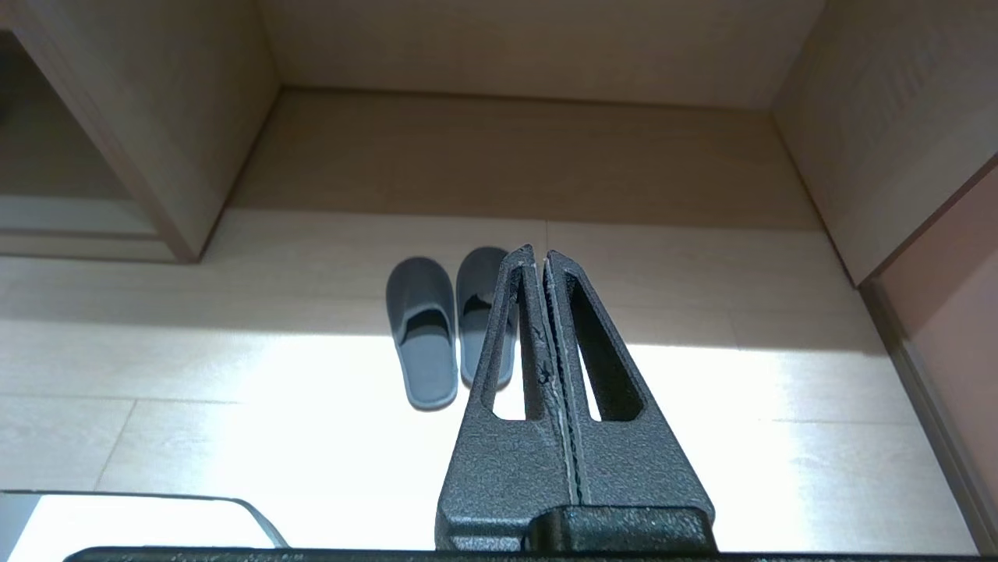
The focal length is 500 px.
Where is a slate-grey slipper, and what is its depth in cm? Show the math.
Location: (417, 291)
Endpoints: (393, 334), (454, 331)
Size in pixels = √((454 − 393)² + (334 − 331)²) = 61 px
Physical size ≈ 9.6 cm
Depth = focal length × physical size / size in pixels = 500 × 9.6 / 61 = 78.7 cm
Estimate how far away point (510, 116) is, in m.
1.143
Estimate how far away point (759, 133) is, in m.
1.146
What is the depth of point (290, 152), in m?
1.046
